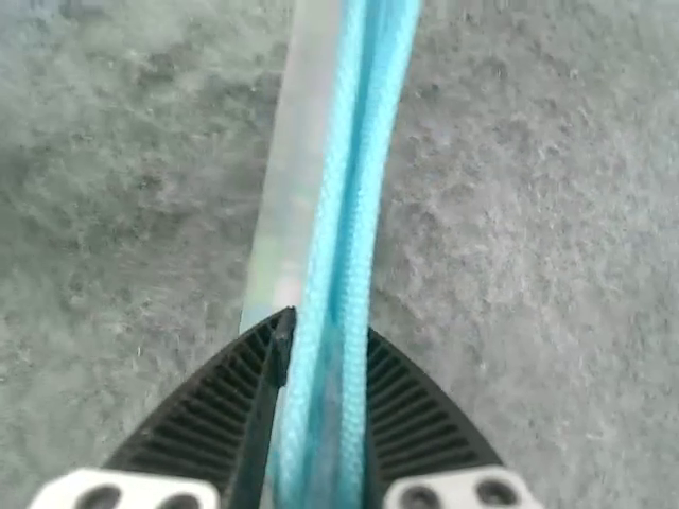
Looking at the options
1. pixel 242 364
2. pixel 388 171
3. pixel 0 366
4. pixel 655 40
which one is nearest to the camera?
pixel 242 364

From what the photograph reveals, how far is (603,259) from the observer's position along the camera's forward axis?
0.260 m

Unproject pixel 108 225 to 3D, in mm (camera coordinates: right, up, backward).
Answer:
(-91, 11, -180)

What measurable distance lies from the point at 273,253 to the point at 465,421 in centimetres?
12.3

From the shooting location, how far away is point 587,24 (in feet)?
0.921

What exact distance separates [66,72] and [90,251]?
0.069 metres

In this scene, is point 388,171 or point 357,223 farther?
point 388,171

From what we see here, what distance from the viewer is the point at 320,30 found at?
220mm

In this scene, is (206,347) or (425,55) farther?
(425,55)

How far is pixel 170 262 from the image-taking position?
7.30 inches

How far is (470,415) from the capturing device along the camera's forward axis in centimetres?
22.0

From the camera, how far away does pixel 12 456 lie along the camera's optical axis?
0.161 m

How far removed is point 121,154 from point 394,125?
0.119 meters

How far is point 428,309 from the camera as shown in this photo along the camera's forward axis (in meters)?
0.220

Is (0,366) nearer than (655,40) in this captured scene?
Yes

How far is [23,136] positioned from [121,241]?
0.167ft

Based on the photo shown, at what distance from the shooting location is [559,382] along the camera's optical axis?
239mm

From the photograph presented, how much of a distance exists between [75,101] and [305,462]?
161 millimetres

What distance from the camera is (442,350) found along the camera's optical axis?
220 mm

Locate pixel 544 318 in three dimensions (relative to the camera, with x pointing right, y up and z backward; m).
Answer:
(0.098, -0.032, -0.241)

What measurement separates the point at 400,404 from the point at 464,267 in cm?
14.0

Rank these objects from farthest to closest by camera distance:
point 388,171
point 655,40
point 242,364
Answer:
point 655,40 → point 388,171 → point 242,364

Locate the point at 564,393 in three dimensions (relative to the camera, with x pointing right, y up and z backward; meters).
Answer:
(0.107, -0.069, -0.239)
